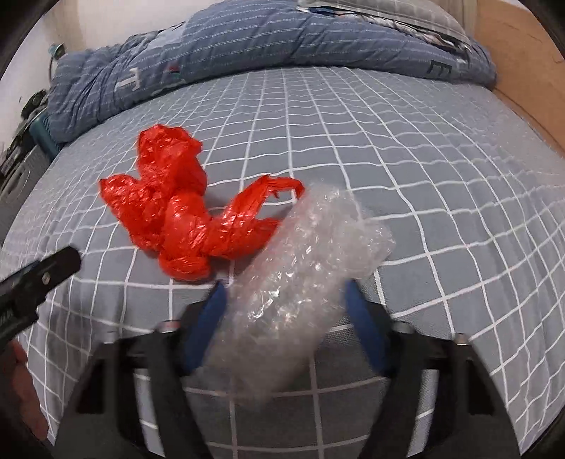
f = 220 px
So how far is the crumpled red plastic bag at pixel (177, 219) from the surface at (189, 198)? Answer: roughly 1.8 centimeters
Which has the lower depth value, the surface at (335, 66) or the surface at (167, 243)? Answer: Closer: the surface at (167, 243)
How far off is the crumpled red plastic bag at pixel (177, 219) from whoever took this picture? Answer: Its depth is about 13.1 centimeters.
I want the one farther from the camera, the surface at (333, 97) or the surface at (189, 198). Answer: The surface at (333, 97), by depth.
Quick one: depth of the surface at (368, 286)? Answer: About 13.4 centimeters.
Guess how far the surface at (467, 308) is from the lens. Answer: It's 11.3 centimeters away.
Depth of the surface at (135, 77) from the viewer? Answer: That's 45.9 centimeters.
